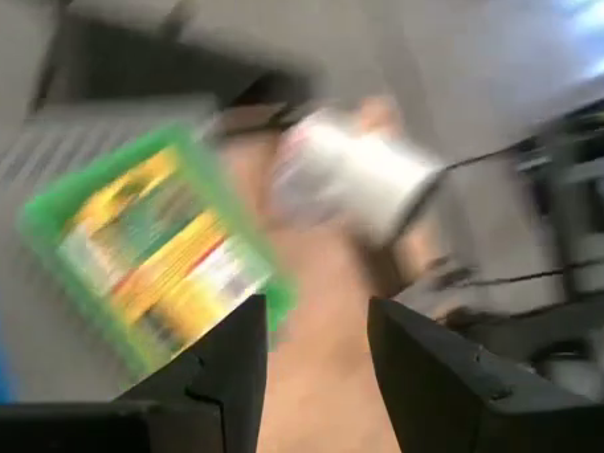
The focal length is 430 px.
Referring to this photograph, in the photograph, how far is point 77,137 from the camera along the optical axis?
0.30 meters

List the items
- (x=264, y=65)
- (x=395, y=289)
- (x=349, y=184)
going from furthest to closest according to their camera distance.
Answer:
(x=395, y=289)
(x=264, y=65)
(x=349, y=184)

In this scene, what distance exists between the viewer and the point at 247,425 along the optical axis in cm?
7.6

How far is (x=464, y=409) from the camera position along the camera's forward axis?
63 mm

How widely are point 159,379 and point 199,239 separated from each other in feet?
0.69

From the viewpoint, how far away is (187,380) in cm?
6.3

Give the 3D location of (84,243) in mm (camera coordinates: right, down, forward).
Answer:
(-124, 9, 236)

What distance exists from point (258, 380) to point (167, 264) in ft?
0.59

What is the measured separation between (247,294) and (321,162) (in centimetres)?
25.5

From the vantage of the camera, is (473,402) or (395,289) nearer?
(473,402)

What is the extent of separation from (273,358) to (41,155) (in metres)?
0.33

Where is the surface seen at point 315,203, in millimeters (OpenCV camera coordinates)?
(16, -27, 516)

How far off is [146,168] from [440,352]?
224 millimetres

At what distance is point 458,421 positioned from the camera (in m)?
0.07

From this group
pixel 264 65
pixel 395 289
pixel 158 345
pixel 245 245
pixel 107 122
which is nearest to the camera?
pixel 158 345

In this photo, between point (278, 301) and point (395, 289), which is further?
point (395, 289)

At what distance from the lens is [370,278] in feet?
2.01

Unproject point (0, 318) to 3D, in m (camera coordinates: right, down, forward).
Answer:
(-0.172, 0.053, 0.233)

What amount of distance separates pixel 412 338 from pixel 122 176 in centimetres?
21.5

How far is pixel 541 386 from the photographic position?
0.207 ft

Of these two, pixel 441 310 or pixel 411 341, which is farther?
pixel 441 310

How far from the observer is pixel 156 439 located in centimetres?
3.5

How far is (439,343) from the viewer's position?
0.256ft
